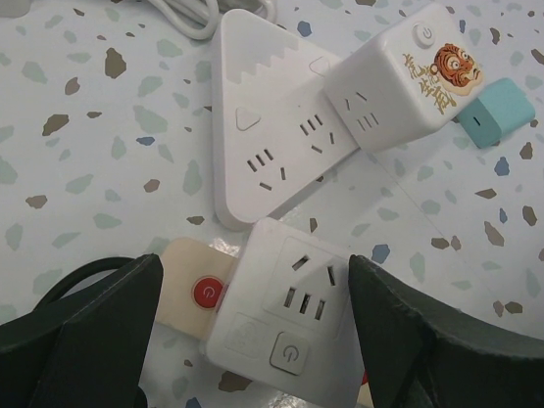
**Question:** Which of these two is further from the camera: the spot at pixel 411,215, the spot at pixel 474,7?
**Answer:** The spot at pixel 474,7 is further.

**Question:** What depth does the camera see the spot at pixel 291,171 at (inches)?
**Answer:** It's roughly 9.0 in from the lens.

**Question:** Depth check: is the spot at pixel 154,77 in front of the spot at pixel 265,107 from the camera's point of view? Yes or no?
**Answer:** no

**Question:** Give the 3D distance separating the spot at pixel 291,171 and the spot at pixel 154,77. Use inches.
**Answer:** roughly 4.8 in

**Question:** Can you tell how far the spot at pixel 187,189 is from the camera (inches)?
**Answer:** 9.6 in.

**Question:** For this image, determine the depth of the spot at pixel 193,194. Use inches.
**Answer:** Around 9.6 in.

